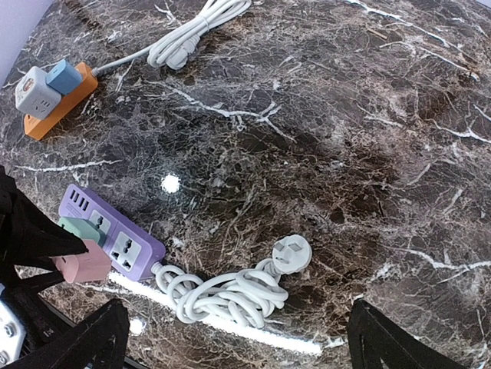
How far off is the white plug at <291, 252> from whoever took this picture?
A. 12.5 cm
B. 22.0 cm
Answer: B
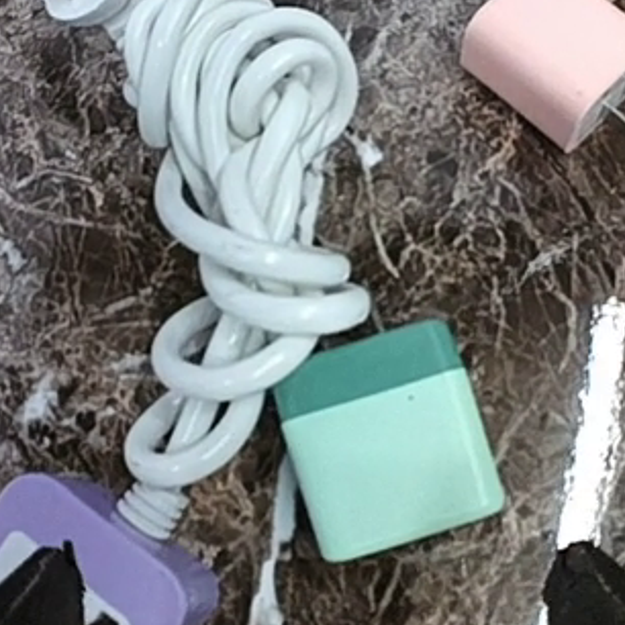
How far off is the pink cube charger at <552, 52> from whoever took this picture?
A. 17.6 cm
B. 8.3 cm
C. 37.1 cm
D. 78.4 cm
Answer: A
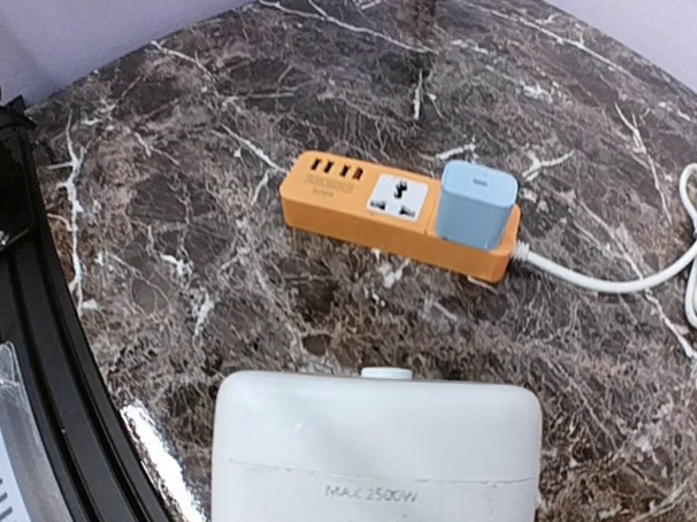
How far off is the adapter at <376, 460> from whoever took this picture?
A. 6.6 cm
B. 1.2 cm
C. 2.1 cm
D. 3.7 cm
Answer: A
